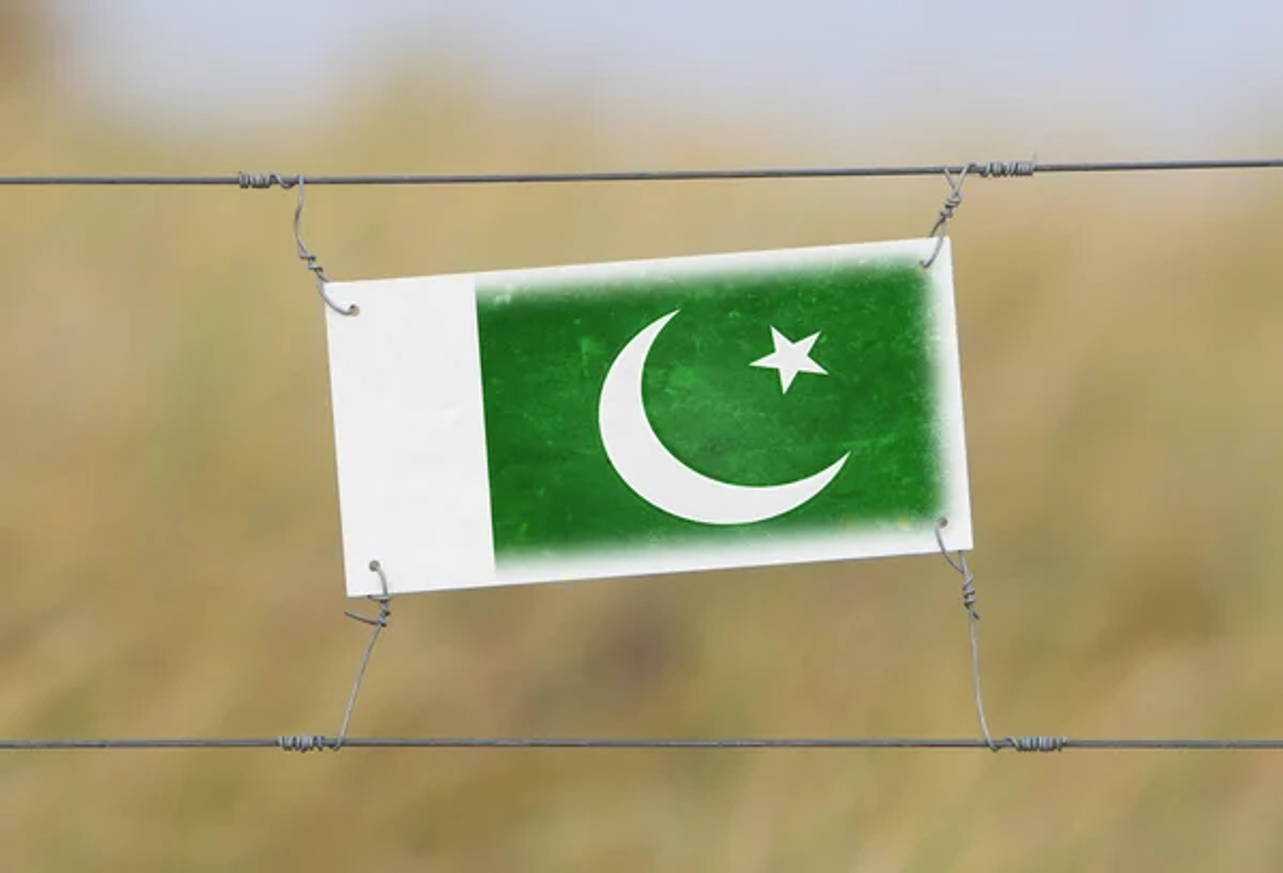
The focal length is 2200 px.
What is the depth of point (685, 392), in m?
0.71
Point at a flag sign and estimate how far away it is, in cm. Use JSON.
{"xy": [648, 420], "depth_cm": 71.4}
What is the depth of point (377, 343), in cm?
71.3
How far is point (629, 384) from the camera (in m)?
0.71
